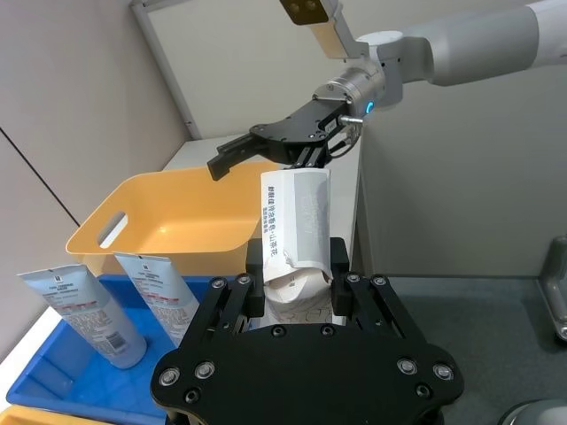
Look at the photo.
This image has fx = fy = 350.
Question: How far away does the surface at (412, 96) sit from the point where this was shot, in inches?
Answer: 30.8

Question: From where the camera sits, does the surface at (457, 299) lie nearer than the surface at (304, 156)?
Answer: no

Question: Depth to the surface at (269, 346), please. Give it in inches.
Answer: 4.4

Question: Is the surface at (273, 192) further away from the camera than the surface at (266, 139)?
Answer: no

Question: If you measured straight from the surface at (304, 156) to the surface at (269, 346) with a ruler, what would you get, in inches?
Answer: 8.2

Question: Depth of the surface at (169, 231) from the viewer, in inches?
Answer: 24.0

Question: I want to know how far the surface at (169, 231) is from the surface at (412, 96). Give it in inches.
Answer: 23.6

